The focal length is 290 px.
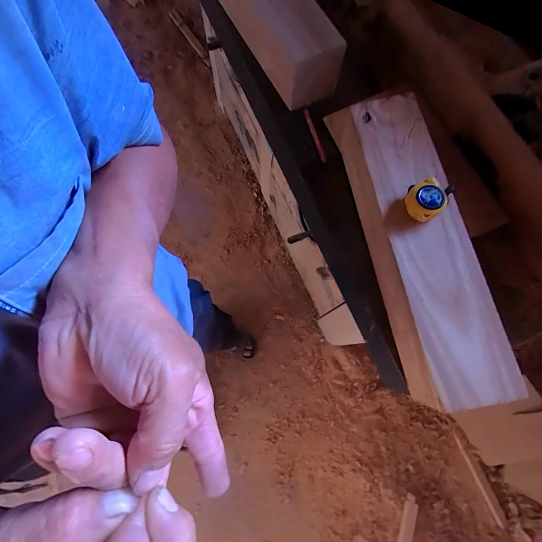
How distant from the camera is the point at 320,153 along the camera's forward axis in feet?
2.193

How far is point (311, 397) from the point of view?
124.1 cm

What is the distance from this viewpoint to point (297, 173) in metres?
0.684

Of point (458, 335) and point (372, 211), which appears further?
point (372, 211)

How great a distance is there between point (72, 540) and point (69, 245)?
16.2 centimetres

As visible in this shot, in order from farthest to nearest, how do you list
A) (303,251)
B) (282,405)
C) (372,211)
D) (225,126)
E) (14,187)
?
1. (225,126)
2. (282,405)
3. (303,251)
4. (372,211)
5. (14,187)

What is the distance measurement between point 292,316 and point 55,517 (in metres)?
1.224

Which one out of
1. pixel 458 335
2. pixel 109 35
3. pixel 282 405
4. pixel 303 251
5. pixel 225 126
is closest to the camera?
pixel 109 35

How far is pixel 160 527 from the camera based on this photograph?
0.490 feet

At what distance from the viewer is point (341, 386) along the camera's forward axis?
124.5cm

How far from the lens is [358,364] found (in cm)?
126.6

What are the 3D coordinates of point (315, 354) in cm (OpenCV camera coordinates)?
(19.7, 36.9, 128.3)

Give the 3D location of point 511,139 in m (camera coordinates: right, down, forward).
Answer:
(0.493, -0.270, 0.597)

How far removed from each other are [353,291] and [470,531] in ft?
3.915

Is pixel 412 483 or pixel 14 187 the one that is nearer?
pixel 14 187

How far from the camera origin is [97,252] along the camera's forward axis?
18.8 cm

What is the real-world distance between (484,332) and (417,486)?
108.8 cm

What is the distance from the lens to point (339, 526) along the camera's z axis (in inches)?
43.70

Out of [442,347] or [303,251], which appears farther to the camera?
[303,251]

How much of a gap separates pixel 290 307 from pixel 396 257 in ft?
3.032

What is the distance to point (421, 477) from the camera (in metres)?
1.161

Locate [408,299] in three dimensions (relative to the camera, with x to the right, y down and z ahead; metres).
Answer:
(0.216, 0.044, 0.458)

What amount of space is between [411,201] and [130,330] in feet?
1.447
